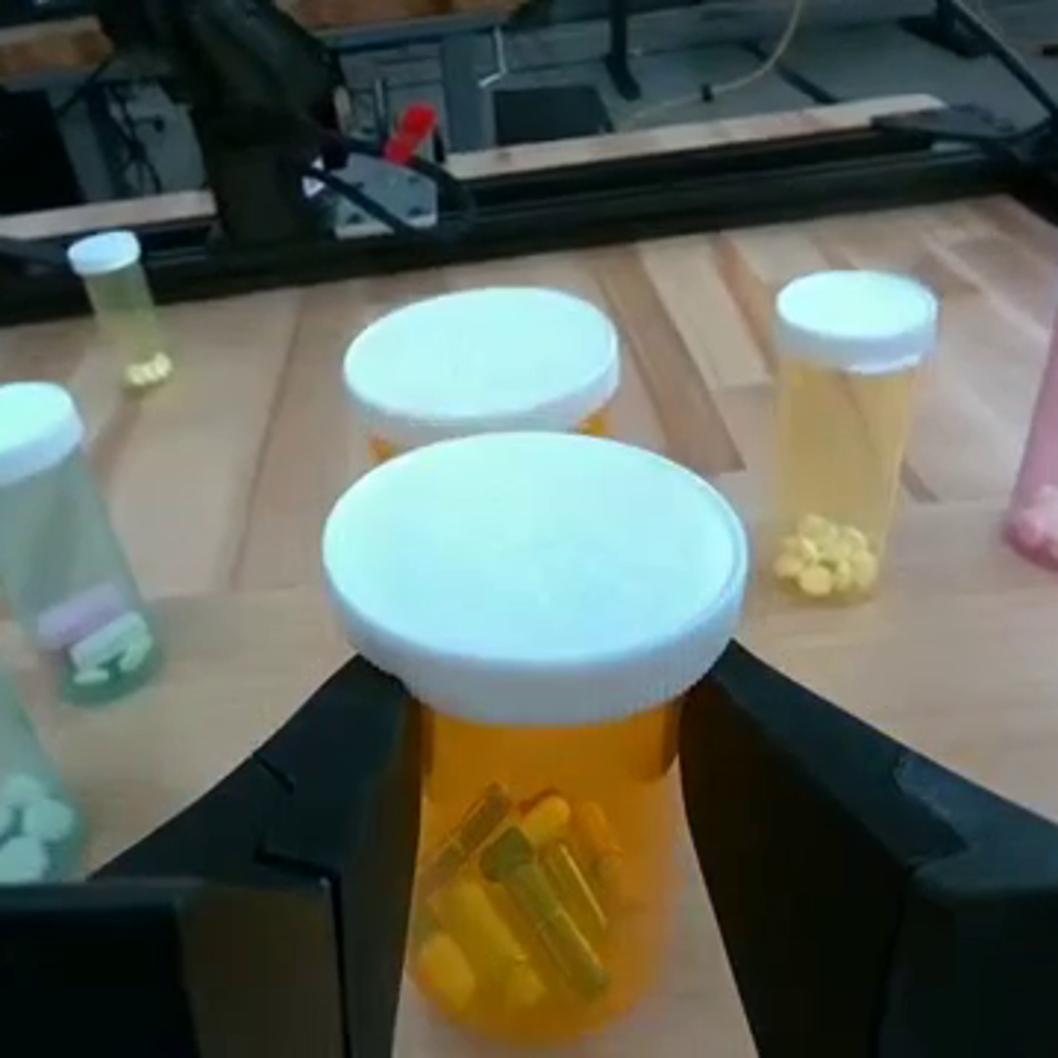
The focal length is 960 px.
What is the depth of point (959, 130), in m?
0.471
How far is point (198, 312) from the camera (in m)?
0.466
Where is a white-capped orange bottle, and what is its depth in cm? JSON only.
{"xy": [533, 553], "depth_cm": 10.0}
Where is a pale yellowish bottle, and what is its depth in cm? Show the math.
Pixel: (104, 260)
Edge pixels: (99, 236), (150, 386)
Span in the image = sqrt((150 - 99)**2 + (386 - 236)**2) = 158 px
True span ~ 6.4 cm
Depth = focal length * true span / span in the image = 960 * 6.4 / 158 = 38.9 cm
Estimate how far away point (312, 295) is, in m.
0.465
